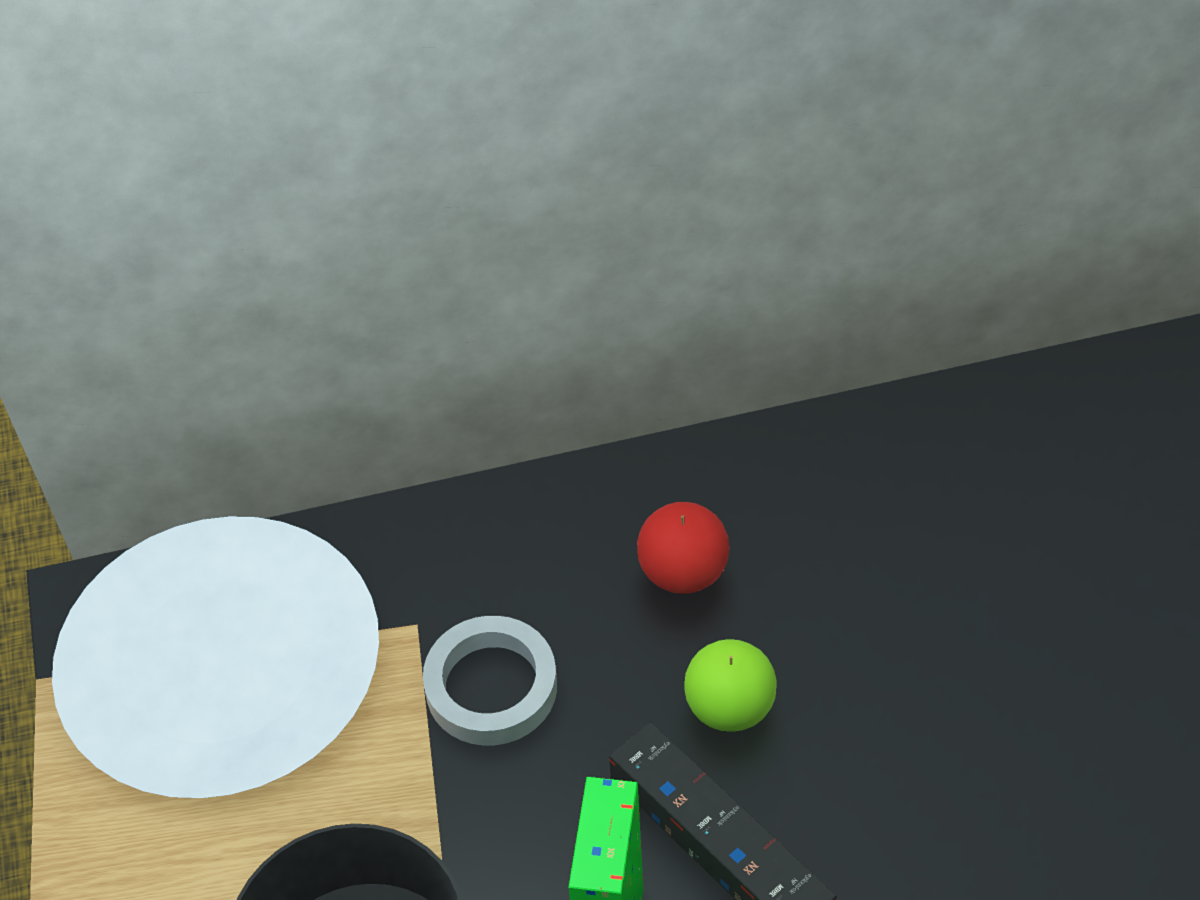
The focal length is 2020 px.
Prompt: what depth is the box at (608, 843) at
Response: 1.37m.

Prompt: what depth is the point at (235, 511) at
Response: 2.07m.

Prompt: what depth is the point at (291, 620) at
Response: 1.69m.

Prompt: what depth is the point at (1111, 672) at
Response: 1.63m.

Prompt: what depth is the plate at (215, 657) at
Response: 1.67m.

